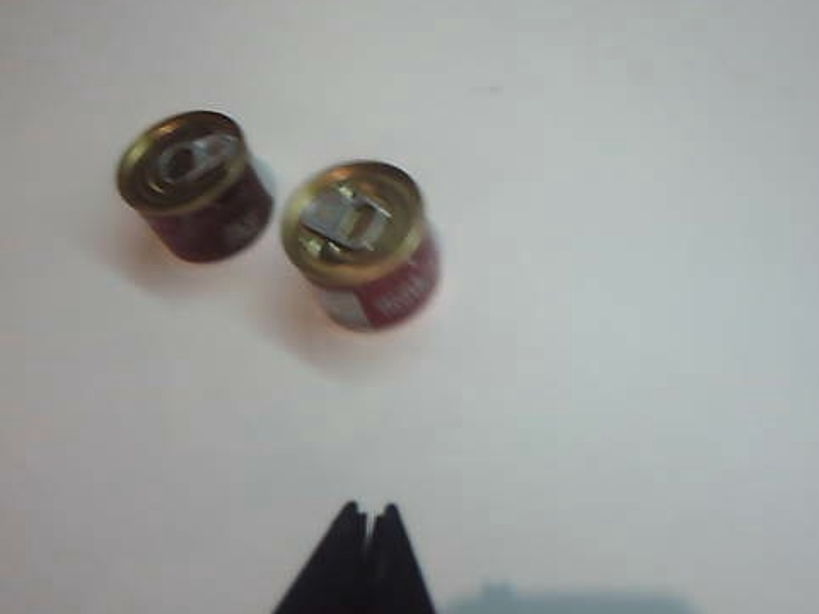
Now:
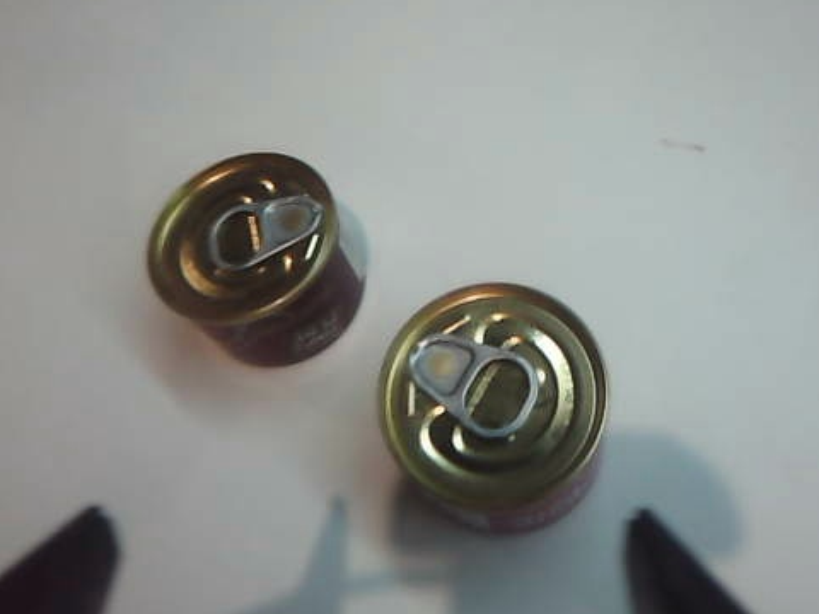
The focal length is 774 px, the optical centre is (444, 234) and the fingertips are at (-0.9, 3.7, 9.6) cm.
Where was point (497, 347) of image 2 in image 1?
[360, 200]
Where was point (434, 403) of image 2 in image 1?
[321, 236]
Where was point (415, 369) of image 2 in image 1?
[306, 217]
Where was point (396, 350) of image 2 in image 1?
[292, 204]
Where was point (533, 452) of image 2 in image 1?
[383, 252]
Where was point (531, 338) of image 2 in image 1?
[382, 194]
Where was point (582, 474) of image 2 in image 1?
[415, 263]
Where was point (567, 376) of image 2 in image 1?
[404, 210]
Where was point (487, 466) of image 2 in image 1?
[354, 265]
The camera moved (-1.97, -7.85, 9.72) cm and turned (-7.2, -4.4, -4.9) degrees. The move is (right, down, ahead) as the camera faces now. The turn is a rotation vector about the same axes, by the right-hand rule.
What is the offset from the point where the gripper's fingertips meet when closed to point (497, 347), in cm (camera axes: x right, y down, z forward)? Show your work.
In image 1: (360, 200)
Lens distortion: small
With the camera's turn undone = (360, 200) rotated by (7.2, 4.4, 4.9) degrees = (426, 97)
Parallax in y = 97 - 347 = -250 px
Pixels from centre = 97 - 234 = -137 px
Depth = (focal length · move down - pixels from centre · move ahead) / parallax = (774 · (-7.85) - (-137) · 9.72) / (-250) = (-6075.9 - (-1331.64)) / (-250) = -4744.26 / (-250) = 19.0 cm
Right of the camera = (x - centre x) · depth / focal length = (497 - 444) · 19.0 / 774 = 1.3 cm
Down from the camera = (y - centre y) · depth / focal length = (347 - 234) · 19.0 / 774 = 2.8 cm
From the fingertips = (right, down, depth) - fingertips = (1.3, 2.8, 19.0) - (-0.9, 3.7, 9.6) = (2.2, -0.9, 9.4) cm
Between the fingers? no
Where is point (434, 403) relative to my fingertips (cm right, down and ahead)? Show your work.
In image 1: (321, 236)
Lens distortion: small
With the camera's turn undone = (321, 236) rotated by (7.2, 4.4, 4.9) degrees = (385, 131)
Parallax in y = 131 - 403 = -272 px
Pixels from centre = 131 - 234 = -103 px
Depth = (focal length · move down - pixels from centre · move ahead) / parallax = (774 · (-7.85) - (-103) · 9.72) / (-272) = (-6075.9 - (-1001.16)) / (-272) = -5074.74 / (-272) = 18.7 cm
Right of the camera = (x - centre x) · depth / focal length = (434 - 444) · 18.7 / 774 = -0.2 cm
Down from the camera = (y - centre y) · depth / focal length = (403 - 234) · 18.7 / 774 = 4.1 cm
From the fingertips = (right, down, depth) - fingertips = (-0.2, 4.1, 18.7) - (-0.9, 3.7, 9.6) = (0.7, 0.4, 9.1) cm
Between the fingers? no
